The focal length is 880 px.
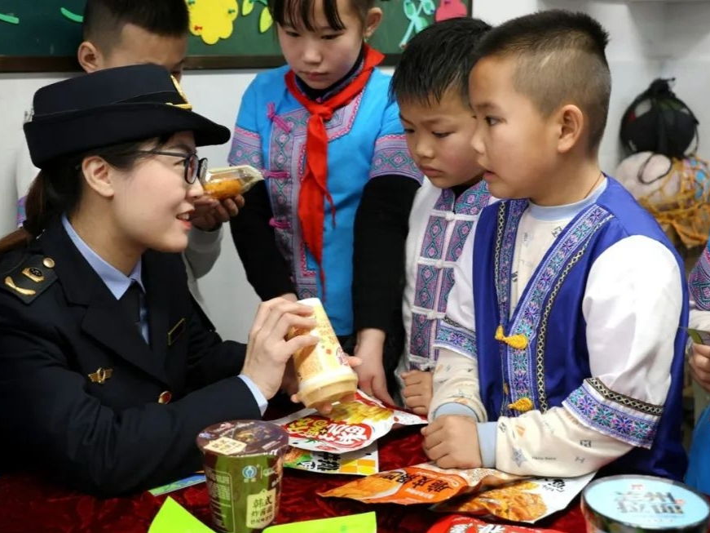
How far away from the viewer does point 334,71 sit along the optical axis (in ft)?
6.53

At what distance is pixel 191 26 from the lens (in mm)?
2552

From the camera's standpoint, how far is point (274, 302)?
1394mm

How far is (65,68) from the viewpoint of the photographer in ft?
7.56

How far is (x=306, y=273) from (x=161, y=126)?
801 millimetres

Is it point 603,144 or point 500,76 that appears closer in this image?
point 500,76

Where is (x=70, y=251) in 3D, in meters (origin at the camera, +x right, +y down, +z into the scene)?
(-0.46, -0.02, 1.42)

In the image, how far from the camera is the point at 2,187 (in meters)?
2.27

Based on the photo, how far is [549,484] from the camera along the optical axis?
4.04 feet

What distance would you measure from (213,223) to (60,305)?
29.0 inches

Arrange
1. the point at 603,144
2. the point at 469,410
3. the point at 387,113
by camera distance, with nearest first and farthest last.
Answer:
the point at 469,410, the point at 387,113, the point at 603,144

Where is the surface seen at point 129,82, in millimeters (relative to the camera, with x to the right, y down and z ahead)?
(-354, -287, 1381)

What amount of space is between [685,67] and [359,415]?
121 inches

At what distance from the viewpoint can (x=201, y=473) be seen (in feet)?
4.27

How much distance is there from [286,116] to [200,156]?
0.63 meters

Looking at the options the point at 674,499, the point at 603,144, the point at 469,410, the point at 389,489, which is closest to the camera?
the point at 674,499

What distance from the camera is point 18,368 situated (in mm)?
1289

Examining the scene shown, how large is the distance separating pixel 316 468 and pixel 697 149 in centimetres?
315

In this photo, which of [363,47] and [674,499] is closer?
[674,499]

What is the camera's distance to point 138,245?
1.49 meters

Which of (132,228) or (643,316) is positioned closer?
(643,316)

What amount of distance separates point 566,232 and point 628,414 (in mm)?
295

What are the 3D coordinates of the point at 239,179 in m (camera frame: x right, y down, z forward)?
(-0.25, -0.19, 1.92)
